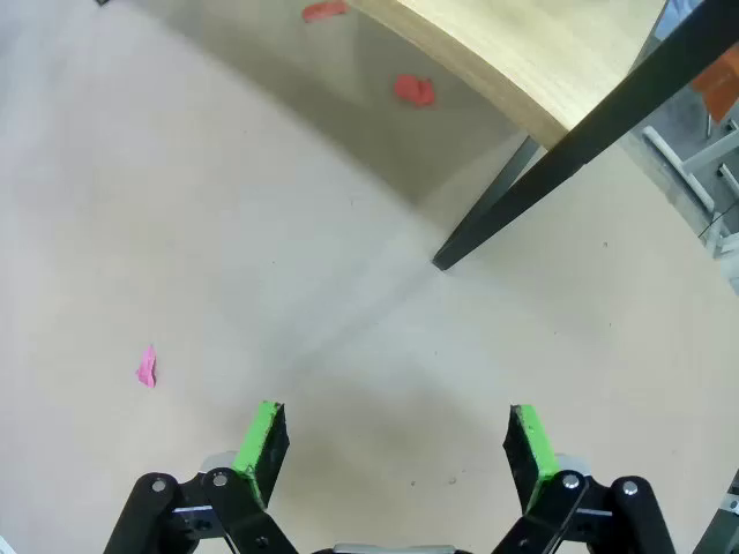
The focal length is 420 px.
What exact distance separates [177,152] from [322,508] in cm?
25.7

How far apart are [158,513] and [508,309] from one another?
22.3 centimetres

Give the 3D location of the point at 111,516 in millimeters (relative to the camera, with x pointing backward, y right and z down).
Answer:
(-231, -174, 161)

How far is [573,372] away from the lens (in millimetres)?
242

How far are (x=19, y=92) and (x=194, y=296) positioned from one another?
316 mm

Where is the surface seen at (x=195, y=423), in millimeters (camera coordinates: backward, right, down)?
(-242, -102, 84)

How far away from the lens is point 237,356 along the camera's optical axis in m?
0.249

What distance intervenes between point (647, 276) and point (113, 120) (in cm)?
41.9

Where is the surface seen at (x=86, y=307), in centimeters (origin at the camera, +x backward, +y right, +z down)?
(-25.5, -19.2, 1.3)

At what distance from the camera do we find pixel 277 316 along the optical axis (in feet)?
0.826

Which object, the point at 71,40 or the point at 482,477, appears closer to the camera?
the point at 482,477

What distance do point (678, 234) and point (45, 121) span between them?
21.11 inches

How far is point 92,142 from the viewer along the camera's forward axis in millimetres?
276

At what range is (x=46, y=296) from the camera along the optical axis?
0.257 m

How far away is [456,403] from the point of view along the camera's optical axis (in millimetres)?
241

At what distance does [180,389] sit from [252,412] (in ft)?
0.162

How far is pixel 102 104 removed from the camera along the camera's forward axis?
281mm

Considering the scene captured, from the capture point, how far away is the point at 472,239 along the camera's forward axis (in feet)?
0.680

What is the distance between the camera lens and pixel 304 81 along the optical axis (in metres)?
0.280

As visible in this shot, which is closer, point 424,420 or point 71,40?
point 424,420
